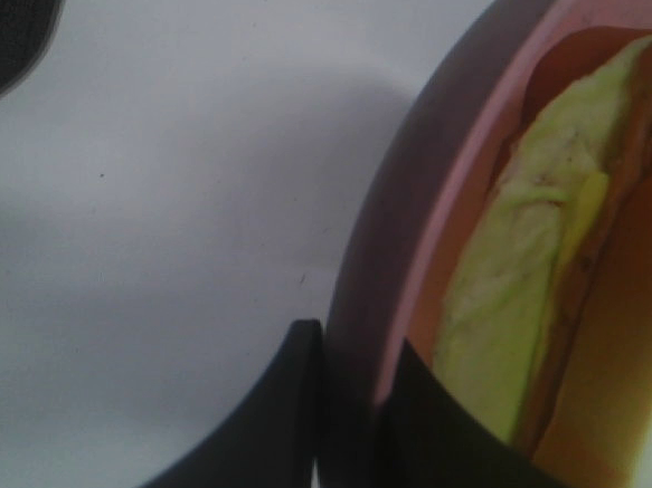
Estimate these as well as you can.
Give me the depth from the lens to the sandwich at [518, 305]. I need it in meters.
0.122 m

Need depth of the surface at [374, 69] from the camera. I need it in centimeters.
28.2 cm

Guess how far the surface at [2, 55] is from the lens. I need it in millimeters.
198 mm

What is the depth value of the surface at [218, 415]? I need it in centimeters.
29.8 cm

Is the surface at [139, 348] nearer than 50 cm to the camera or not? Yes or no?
yes

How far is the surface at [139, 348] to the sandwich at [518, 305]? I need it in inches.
7.5 in

